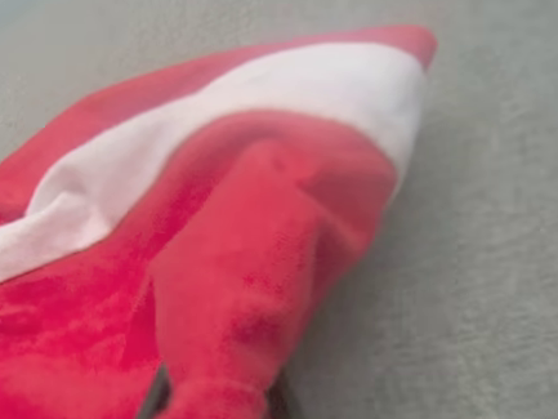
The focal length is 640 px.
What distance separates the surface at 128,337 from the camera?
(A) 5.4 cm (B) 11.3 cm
B

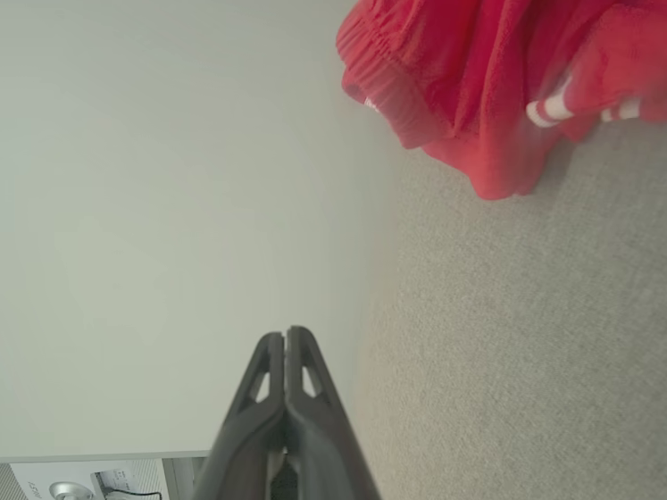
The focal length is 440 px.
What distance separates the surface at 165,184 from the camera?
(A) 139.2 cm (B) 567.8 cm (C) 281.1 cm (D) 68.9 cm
D

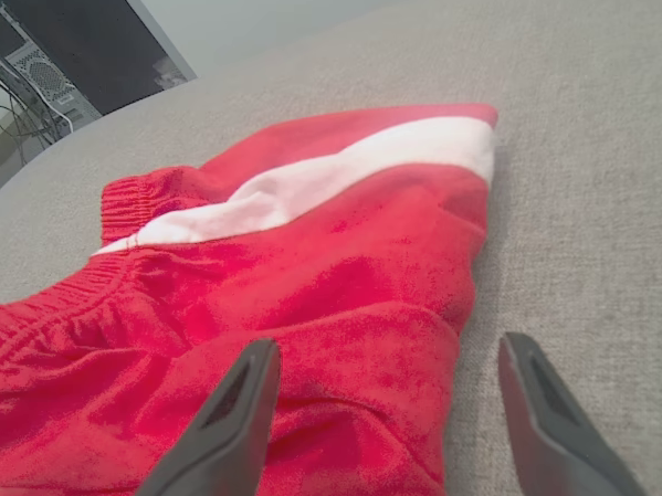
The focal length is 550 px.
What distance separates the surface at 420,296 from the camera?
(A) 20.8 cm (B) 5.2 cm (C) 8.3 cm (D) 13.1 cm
D

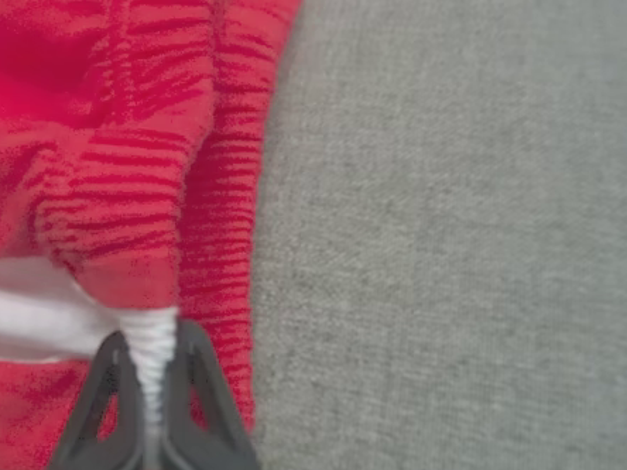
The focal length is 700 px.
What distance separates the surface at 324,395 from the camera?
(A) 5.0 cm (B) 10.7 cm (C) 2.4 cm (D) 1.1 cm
B

